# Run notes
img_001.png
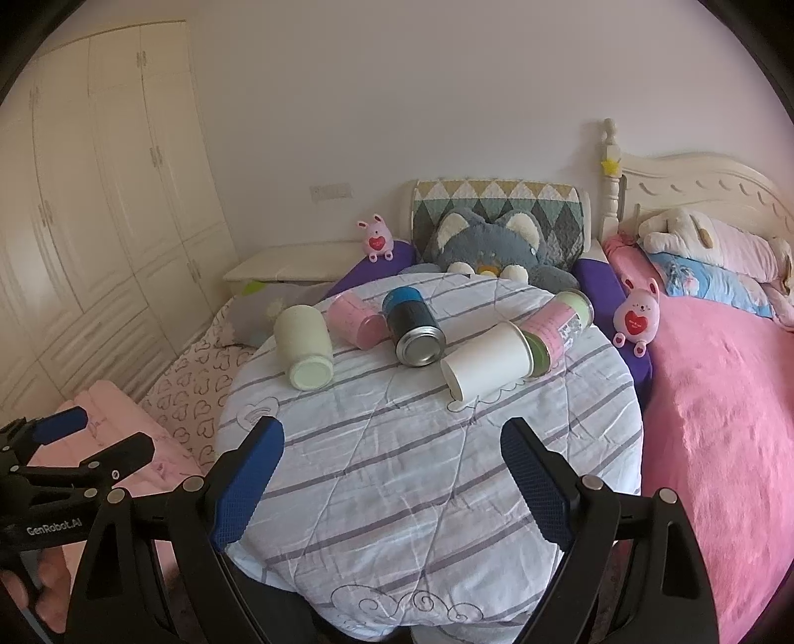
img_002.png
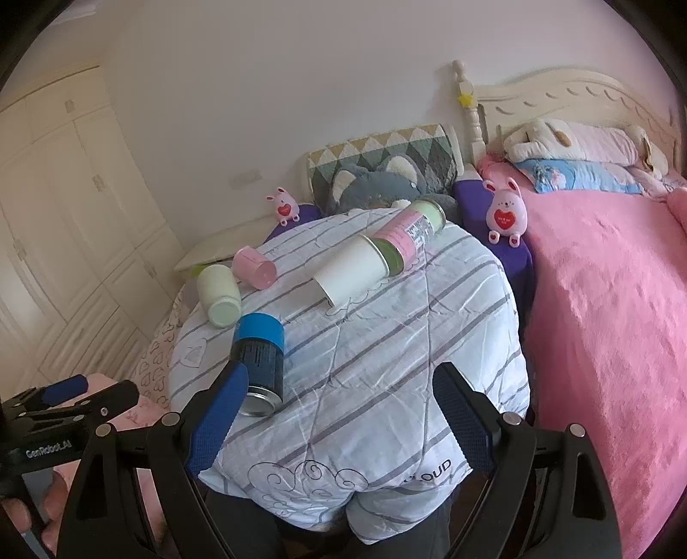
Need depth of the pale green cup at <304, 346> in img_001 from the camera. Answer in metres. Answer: 0.365 m
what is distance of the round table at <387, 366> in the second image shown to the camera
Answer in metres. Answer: 0.262 m
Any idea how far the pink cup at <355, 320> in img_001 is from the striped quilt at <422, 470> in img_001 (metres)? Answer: 0.219 m
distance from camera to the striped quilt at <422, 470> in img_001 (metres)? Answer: 0.272 m
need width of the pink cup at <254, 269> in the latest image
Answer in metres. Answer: 0.061 m
